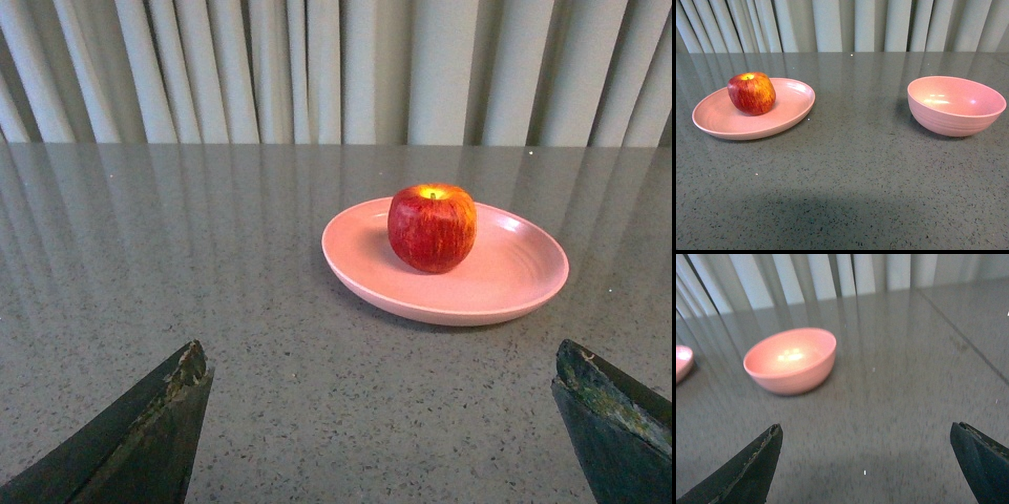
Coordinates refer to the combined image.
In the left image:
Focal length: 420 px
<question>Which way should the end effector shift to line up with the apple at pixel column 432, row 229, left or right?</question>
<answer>right</answer>
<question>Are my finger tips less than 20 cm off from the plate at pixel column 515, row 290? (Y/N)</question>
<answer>N</answer>
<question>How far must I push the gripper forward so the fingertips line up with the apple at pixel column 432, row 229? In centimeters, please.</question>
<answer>20.1 cm</answer>
